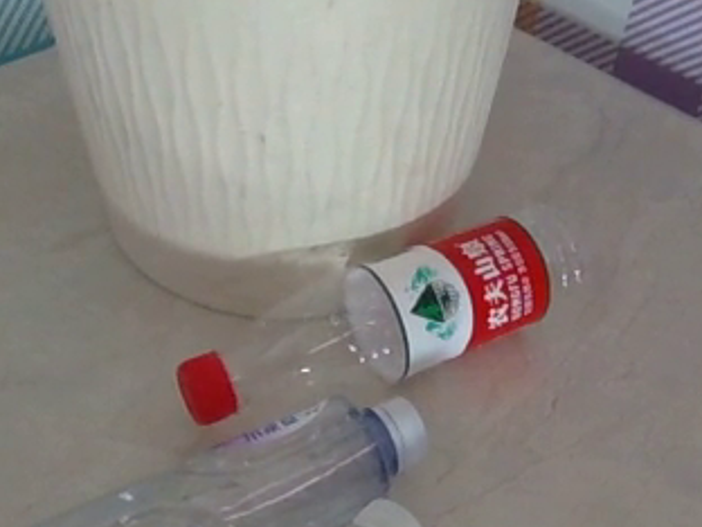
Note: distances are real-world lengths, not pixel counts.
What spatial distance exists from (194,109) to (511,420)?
0.220 meters

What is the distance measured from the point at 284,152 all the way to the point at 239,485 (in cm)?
14.8

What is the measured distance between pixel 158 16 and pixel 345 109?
85 mm

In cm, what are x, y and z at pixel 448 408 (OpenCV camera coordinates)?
(5.2, 7.6, 45.9)

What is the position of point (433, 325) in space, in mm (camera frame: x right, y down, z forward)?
(41, 31, 436)

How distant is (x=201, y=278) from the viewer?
0.487 metres

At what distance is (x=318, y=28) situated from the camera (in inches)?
14.34

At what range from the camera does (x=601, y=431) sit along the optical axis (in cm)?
45.2

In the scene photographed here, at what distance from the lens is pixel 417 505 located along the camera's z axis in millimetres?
419

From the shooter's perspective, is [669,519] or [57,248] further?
[57,248]

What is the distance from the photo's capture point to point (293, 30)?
364mm

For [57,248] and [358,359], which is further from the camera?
[57,248]

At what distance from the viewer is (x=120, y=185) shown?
47.1cm

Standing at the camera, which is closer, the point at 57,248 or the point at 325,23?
the point at 325,23

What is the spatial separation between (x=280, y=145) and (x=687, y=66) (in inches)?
18.62

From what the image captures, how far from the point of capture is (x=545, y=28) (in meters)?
0.820

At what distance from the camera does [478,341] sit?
45.6 cm

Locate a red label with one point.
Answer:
[460,298]

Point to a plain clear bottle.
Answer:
(212, 512)
